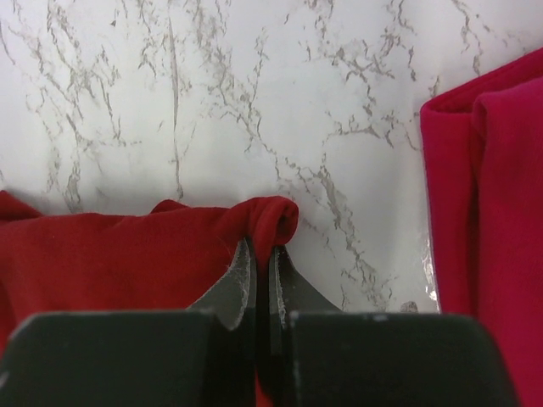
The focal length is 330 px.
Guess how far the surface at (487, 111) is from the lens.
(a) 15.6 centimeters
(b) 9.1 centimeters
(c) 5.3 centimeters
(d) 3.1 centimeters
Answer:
(b) 9.1 centimeters
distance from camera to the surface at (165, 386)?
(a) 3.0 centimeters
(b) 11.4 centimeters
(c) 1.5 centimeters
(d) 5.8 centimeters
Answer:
(a) 3.0 centimeters
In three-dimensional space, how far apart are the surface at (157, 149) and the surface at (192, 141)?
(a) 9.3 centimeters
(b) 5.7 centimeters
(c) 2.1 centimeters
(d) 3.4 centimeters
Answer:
(c) 2.1 centimeters
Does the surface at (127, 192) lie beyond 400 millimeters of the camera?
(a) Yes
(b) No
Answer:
(b) No
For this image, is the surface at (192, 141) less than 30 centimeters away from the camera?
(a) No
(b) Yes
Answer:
(b) Yes
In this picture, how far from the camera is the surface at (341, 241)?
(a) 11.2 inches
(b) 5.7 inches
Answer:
(b) 5.7 inches
